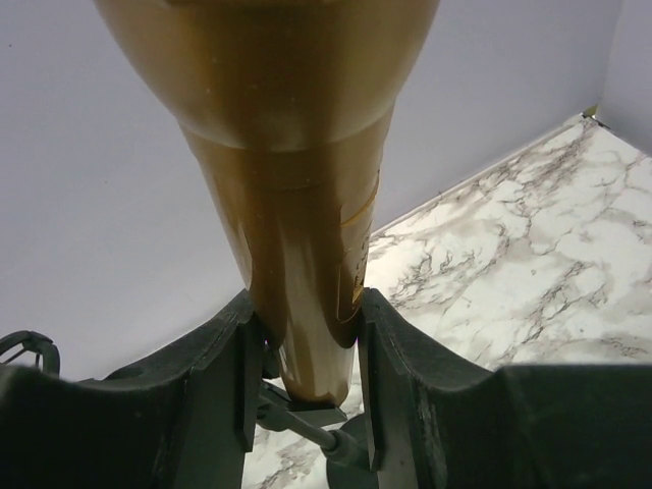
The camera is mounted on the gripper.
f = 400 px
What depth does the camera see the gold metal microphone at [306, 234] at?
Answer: ~83 millimetres
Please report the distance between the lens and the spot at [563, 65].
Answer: ~523 millimetres
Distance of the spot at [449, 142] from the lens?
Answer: ~543 millimetres
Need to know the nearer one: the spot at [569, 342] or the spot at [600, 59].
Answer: The spot at [569, 342]
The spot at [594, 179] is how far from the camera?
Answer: ~528 millimetres
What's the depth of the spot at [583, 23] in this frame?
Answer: ~487 millimetres
